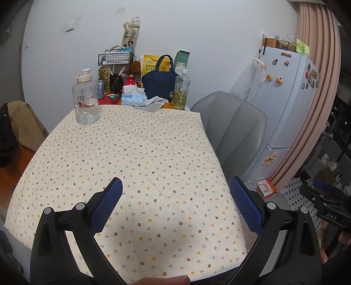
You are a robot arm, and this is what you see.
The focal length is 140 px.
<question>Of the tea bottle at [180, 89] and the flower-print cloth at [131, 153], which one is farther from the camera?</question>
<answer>The tea bottle, it's more distant.</answer>
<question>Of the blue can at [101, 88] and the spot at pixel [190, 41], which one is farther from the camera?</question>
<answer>The spot at pixel [190, 41], it's more distant.</answer>
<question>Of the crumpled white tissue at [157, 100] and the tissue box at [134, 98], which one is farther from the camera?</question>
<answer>The crumpled white tissue, it's more distant.</answer>
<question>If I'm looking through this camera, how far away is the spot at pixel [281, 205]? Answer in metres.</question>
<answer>Somewhere near 1.075 metres.</answer>
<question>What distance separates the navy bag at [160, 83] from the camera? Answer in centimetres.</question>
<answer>About 73.4 centimetres.</answer>
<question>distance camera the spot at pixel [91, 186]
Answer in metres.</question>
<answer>Depth: 0.275 metres.</answer>
